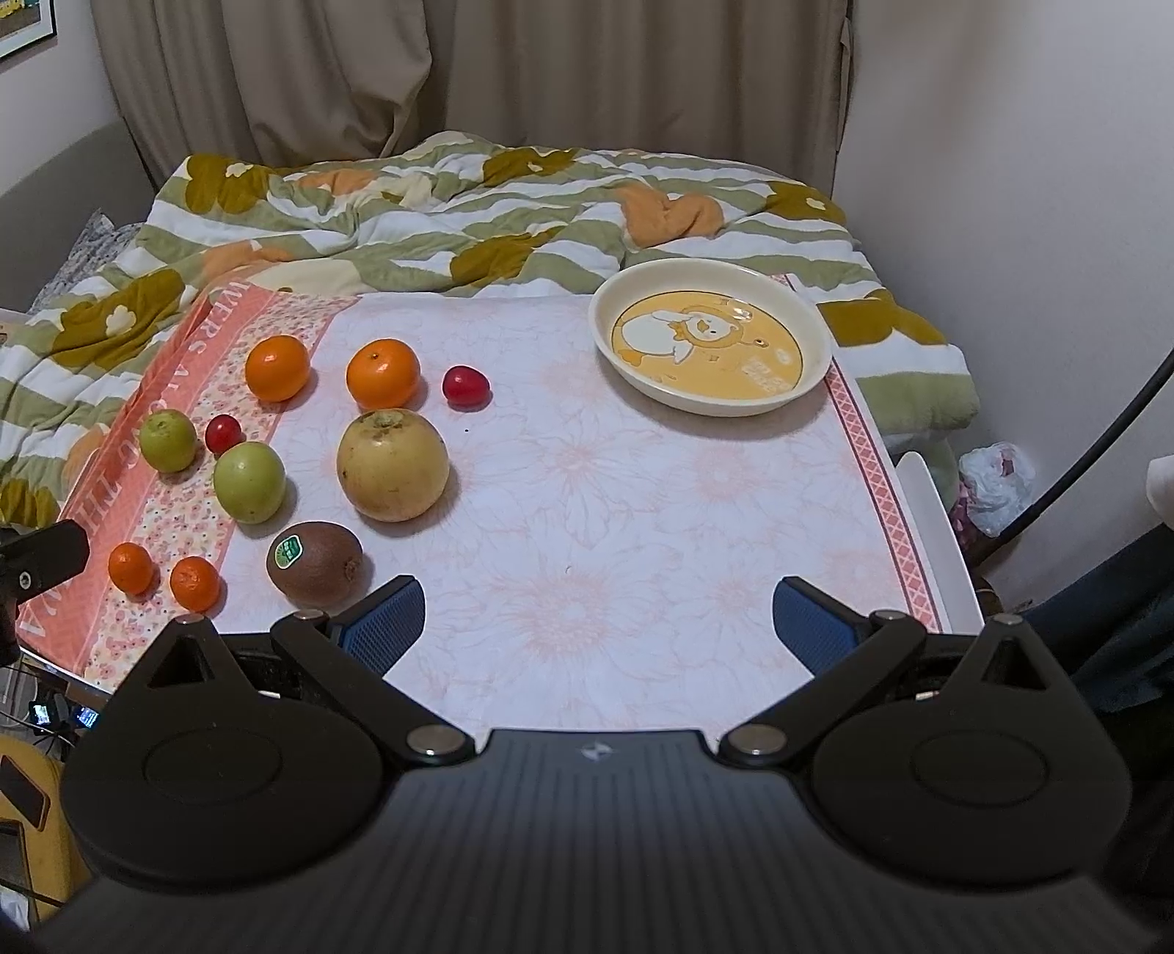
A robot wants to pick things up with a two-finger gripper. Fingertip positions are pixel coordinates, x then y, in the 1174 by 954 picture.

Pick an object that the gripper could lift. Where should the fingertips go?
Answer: [[222, 542], [288, 444]]

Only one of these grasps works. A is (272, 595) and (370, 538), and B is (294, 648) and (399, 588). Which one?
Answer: A

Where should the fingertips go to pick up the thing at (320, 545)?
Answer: [[272, 602], [377, 547]]

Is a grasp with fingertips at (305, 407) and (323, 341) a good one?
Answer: No

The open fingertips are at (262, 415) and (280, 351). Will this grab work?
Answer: Yes

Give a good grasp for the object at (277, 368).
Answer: [[244, 396], [318, 363]]

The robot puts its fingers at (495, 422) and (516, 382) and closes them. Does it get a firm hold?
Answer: No

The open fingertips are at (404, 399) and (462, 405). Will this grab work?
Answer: No

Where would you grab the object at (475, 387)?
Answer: [[434, 403], [499, 388]]

